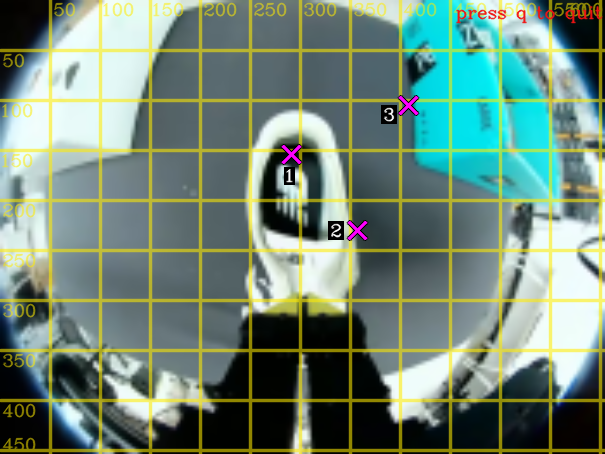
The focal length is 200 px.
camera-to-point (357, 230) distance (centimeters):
25
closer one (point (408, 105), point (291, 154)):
point (291, 154)
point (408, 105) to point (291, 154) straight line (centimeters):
21
